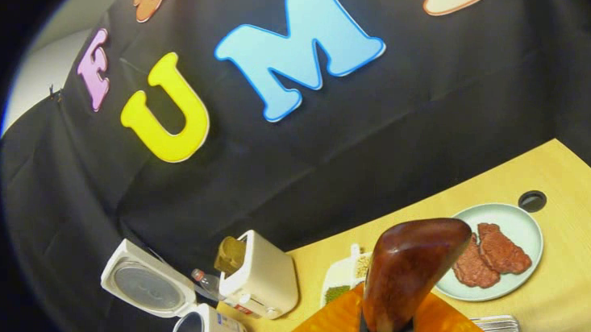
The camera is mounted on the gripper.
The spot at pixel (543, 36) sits 0.314 m from the camera.
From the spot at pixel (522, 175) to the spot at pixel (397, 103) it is 0.333 m.
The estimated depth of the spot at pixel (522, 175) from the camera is 0.355 m.
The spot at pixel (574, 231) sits 0.191 m from the camera.
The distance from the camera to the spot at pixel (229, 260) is 0.539 m.
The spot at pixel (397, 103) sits 0.548 m from the camera.
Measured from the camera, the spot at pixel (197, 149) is 0.725 m away.
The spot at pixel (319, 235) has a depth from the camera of 0.781 m.
